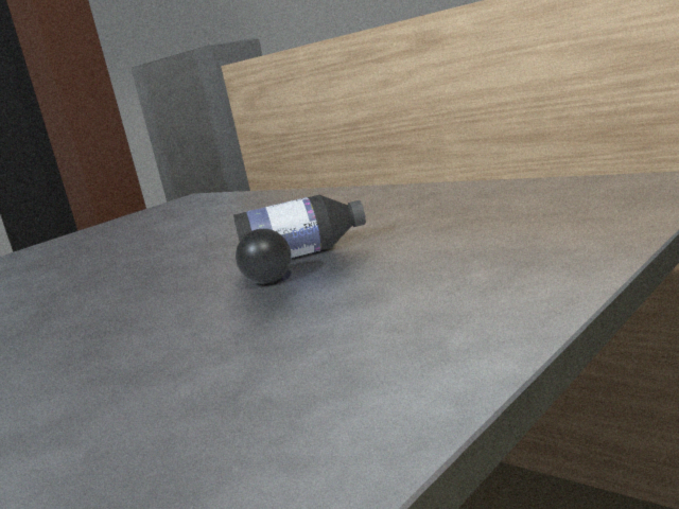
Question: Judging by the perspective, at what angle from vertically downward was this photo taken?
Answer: 75°

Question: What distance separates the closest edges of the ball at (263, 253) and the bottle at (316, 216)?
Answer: 2 centimetres

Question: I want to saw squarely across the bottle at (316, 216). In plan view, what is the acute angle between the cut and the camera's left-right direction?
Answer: 81°

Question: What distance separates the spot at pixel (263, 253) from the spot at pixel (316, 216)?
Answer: 11 centimetres

